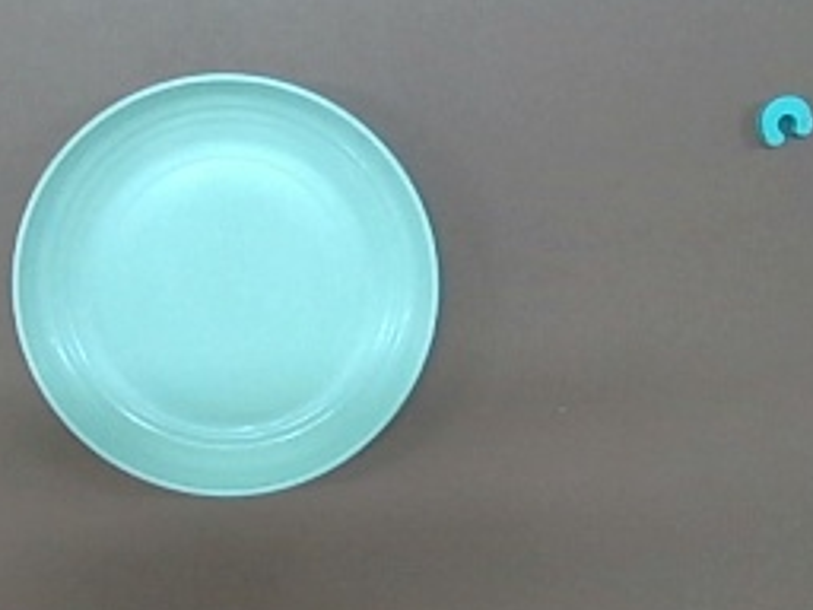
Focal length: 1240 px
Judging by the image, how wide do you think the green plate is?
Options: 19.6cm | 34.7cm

19.6cm

